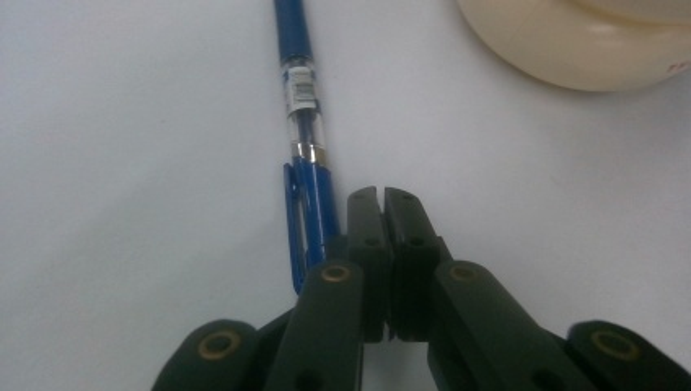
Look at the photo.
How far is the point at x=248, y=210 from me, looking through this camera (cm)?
11.1

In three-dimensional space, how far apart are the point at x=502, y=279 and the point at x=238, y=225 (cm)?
8.5

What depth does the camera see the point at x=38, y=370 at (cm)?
9.3

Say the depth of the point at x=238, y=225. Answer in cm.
11.0

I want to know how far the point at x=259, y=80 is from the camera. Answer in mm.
127

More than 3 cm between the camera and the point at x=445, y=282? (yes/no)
Yes.

